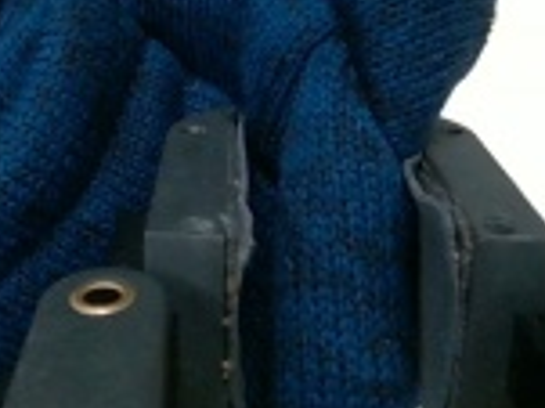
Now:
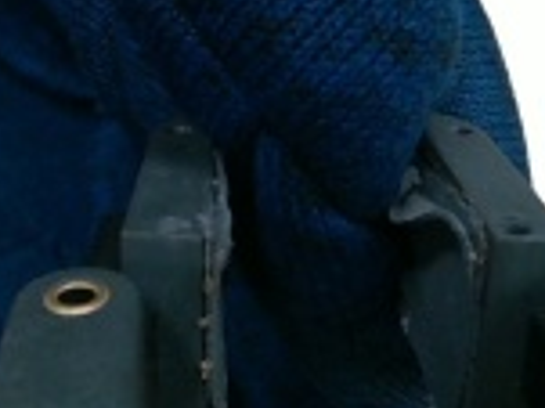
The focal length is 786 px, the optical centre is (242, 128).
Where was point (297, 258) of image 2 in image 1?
moved
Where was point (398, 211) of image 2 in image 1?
moved
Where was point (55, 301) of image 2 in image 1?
on the gripper
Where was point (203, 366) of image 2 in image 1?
on the gripper
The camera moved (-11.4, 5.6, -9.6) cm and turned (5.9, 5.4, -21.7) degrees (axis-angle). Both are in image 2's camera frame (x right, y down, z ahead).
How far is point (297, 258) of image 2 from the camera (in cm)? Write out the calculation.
In image 1: it moved, so can't triangulate
Depth ≈ 9.6 cm
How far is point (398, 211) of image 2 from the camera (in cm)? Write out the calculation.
In image 1: it moved, so can't triangulate
Depth ≈ 9.4 cm
